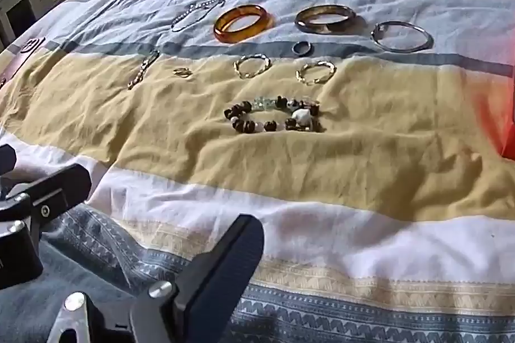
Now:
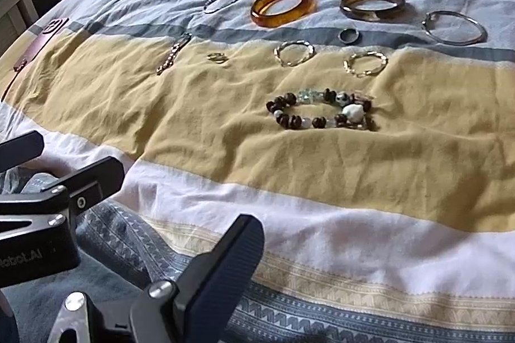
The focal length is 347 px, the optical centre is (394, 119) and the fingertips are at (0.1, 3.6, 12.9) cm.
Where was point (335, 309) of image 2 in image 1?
[284, 292]
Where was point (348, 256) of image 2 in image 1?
[294, 243]
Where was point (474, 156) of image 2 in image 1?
[412, 151]
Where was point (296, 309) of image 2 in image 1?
[250, 293]
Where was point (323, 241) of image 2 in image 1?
[272, 231]
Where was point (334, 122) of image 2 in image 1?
[284, 125]
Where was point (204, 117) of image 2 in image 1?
[170, 125]
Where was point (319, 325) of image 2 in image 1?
[270, 308]
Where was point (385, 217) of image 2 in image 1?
[328, 208]
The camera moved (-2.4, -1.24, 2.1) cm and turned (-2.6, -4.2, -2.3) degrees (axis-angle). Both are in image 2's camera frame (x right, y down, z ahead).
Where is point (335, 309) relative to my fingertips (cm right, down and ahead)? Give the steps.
In image 1: (284, 292)
Lens distortion: significant, but it mostly cancels in the depth
Without the rotation = (284, 292) rotated by (2.6, 4.2, 2.3) degrees = (307, 266)
Disparity in y = 266 - 309 = -43 px
Pixels from centre = 266 - 119 = 147 px
Depth = (focal length * move down - pixels from centre * move ahead) / disparity = (347 * (-1.24) - 147 * 2.1) / (-43) = (-430.28 - 308.7) / (-43) = -738.98 / (-43) = 17.2 cm
Right of the camera ≈ -3.3 cm
Down from the camera ≈ 10.7 cm
Offset = (right, down, depth) - fingertips = (-3.3, 10.7, 17.2) - (0.1, 3.6, 12.9) = (-3.4, 7.1, 4.3) cm
Would closing now pinch that exact spot? no
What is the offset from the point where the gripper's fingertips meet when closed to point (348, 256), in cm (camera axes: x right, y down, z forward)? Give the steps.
In image 1: (294, 243)
Lens distortion: significant, but it mostly cancels in the depth
Without the rotation = (294, 243) rotated by (2.6, 4.2, 2.3) degrees = (318, 220)
Disparity in y = 220 - 256 = -36 px
Pixels from centre = 220 - 119 = 101 px
Depth = (focal length * move down - pixels from centre * move ahead) / disparity = (347 * (-1.24) - 101 * 2.1) / (-36) = (-430.28 - 212.1) / (-36) = -642.38 / (-36) = 17.8 cm
Right of the camera ≈ -2.5 cm
Down from the camera ≈ 7.5 cm
Offset = (right, down, depth) - fingertips = (-2.5, 7.5, 17.8) - (0.1, 3.6, 12.9) = (-2.6, 3.9, 4.9) cm
Would closing now pinch that exact spot? no
